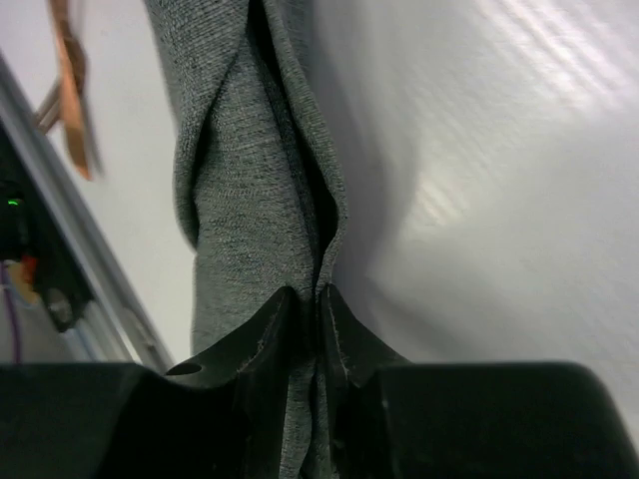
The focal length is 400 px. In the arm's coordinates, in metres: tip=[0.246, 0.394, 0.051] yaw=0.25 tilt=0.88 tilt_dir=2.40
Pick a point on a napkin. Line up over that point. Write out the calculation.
Napkin: pixel (241, 180)
Spot straight below the gripper: (339, 279)
Offset right in the picture ~ -0.019 m
Offset up in the picture ~ 0.043 m
Picture right, in the arm's axes = (cos(yaw), sin(yaw)) = (cos(0.25), sin(0.25)) = (0.969, 0.247)
Picture up, in the arm's axes = (-sin(yaw), cos(yaw)) = (-0.247, 0.969)
Move = offset right * picture right + offset up * picture up = -0.019 * (0.969, 0.247) + 0.043 * (-0.247, 0.969) = (-0.029, 0.037) m
Target = tip + move = (0.246, 0.394) + (-0.029, 0.037) = (0.217, 0.431) m
Length of the move = sqrt((-0.029)**2 + 0.037**2) = 0.047 m
Lined up before moving (within 0.02 m)? 0.047 >= 0.02, so no
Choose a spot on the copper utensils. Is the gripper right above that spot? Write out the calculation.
Copper utensils: pixel (71, 79)
Spot straight below the gripper: (339, 279)
Offset right in the picture ~ -0.190 m
Offset up in the picture ~ 0.106 m
Picture right, in the arm's axes = (cos(yaw), sin(yaw)) = (cos(0.25), sin(0.25)) = (0.969, 0.247)
Picture up, in the arm's axes = (-sin(yaw), cos(yaw)) = (-0.247, 0.969)
Move = offset right * picture right + offset up * picture up = -0.190 * (0.969, 0.247) + 0.106 * (-0.247, 0.969) = (-0.210, 0.056) m
Target = tip + move = (0.246, 0.394) + (-0.210, 0.056) = (0.036, 0.450) m
Length of the move = sqrt((-0.210)**2 + 0.056**2) = 0.217 m
Lined up (within 0.02 m)? 0.217 >= 0.02, so no
